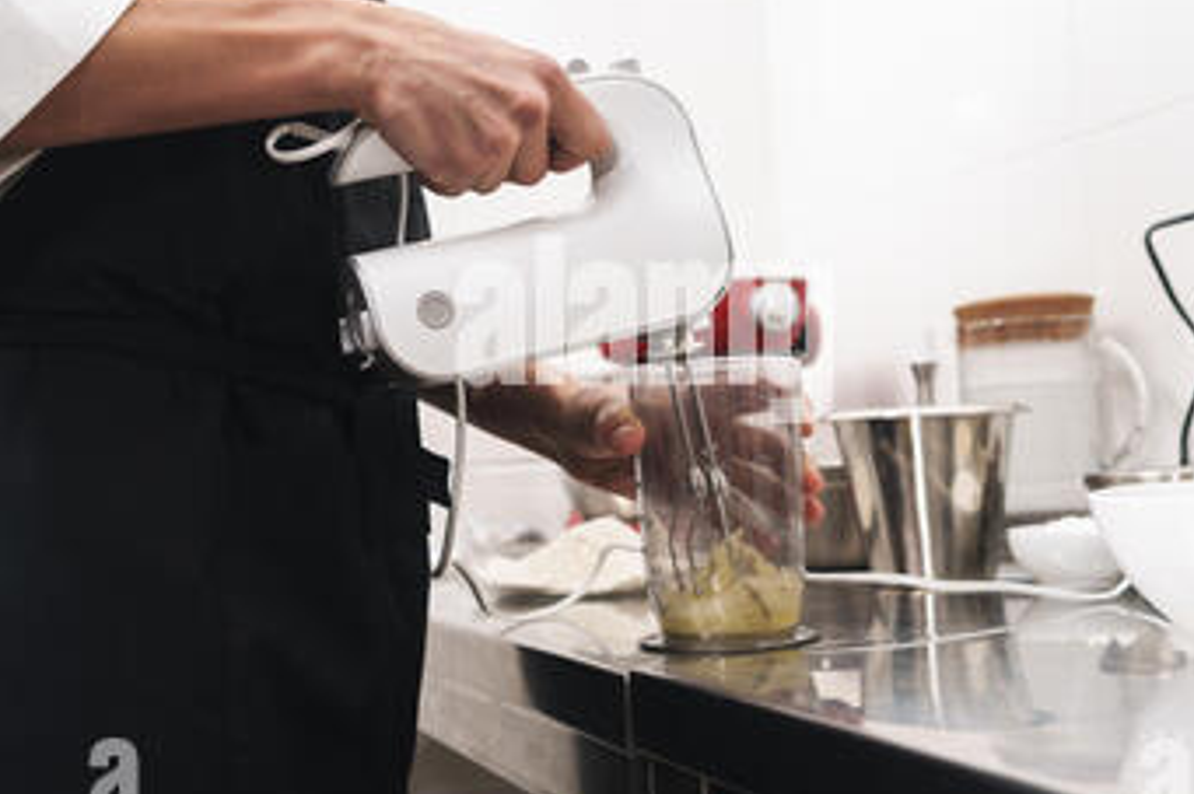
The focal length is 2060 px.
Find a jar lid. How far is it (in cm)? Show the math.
Position in the image: (1024, 320)
Endpoints: (957, 327), (1090, 313)
Size in pixels = √((1090 - 957)² + (327 - 313)²) = 134 px
True size ≈ 9.9 cm
Depth = focal length × true size / size in pixels = 2060 × 9.9 / 134 = 152.2 cm
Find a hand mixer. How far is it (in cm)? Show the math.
Position in the image: (544, 260)
Endpoints: (355, 295), (726, 229)
Size in pixels = √((726 - 355)² + (295 - 229)²) = 377 px
True size ≈ 19.3 cm
Depth = focal length × true size / size in pixels = 2060 × 19.3 / 377 = 105.5 cm
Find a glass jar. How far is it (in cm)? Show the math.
Position in the image: (723, 501)
Endpoints: (716, 362), (730, 648)
Size in pixels = √((730 - 716)² + (648 - 362)²) = 286 px
True size ≈ 15.7 cm
Depth = focal length × true size / size in pixels = 2060 × 15.7 / 286 = 113.1 cm
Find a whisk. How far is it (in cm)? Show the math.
Position in the image: (698, 470)
Endpoints: (684, 330), (698, 582)
Size in pixels = √((698 - 684)² + (582 - 330)²) = 252 px
True size ≈ 13.8 cm
Depth = focal length × true size / size in pixels = 2060 × 13.8 / 252 = 112.8 cm
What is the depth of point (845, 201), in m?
1.96
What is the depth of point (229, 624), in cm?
103.1
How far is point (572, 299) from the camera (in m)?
1.06
